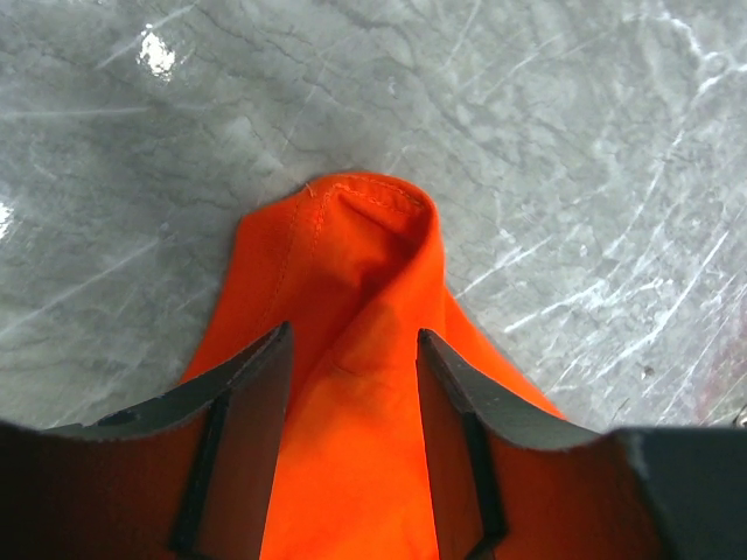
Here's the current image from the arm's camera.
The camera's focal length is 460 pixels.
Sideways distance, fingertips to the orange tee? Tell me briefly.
Probably 0.6cm to the left.
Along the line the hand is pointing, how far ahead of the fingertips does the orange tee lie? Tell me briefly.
Roughly 3.7cm.
